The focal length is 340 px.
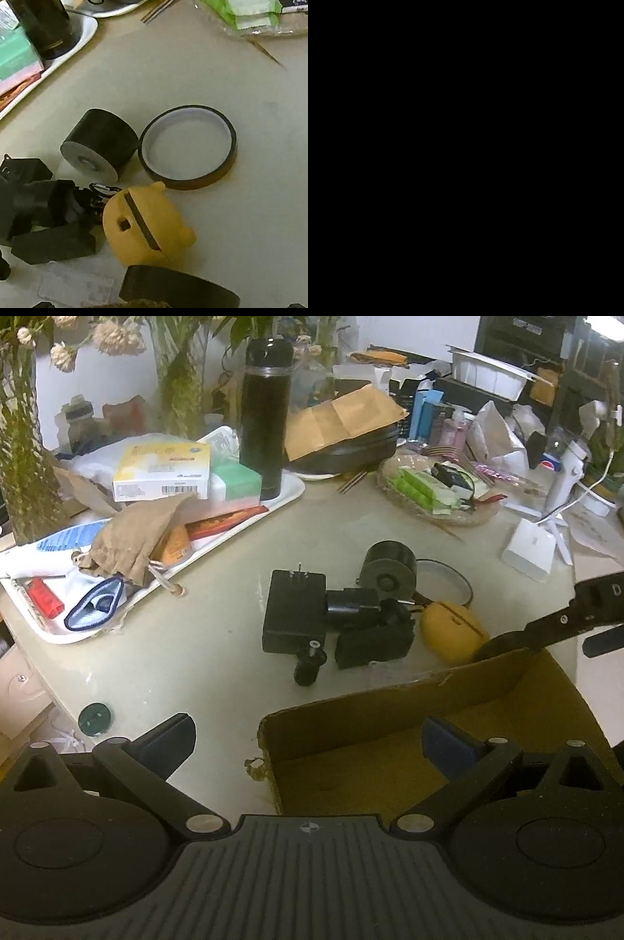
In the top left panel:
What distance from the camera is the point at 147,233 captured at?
0.751ft

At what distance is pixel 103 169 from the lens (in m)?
0.289

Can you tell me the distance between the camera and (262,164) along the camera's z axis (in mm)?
282

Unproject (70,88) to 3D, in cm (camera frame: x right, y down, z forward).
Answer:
(-10.5, -8.6, 43.0)

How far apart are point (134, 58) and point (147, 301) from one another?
0.326m

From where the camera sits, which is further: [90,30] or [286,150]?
[90,30]

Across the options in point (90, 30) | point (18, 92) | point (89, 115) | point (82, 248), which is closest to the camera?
point (82, 248)

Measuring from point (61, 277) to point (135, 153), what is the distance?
5.20 inches

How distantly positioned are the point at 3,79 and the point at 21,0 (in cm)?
11.1

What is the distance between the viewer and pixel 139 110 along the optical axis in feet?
1.196

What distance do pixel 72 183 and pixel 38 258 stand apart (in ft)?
0.235

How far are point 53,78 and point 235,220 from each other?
324mm

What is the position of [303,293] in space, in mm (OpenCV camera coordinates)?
(105, 94, 211)

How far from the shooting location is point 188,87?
0.363 m

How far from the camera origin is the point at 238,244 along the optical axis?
247 millimetres

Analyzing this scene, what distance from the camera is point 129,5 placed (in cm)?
48.2

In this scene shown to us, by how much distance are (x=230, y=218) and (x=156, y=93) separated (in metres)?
0.170

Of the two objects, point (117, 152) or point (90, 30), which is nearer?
point (117, 152)

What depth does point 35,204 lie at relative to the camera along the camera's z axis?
278 mm

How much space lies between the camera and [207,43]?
40.2 centimetres

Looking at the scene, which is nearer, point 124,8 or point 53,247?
point 53,247

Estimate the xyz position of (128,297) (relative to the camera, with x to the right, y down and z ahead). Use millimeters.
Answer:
(-15, 77, 177)

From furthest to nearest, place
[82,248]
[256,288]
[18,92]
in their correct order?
[18,92] → [82,248] → [256,288]
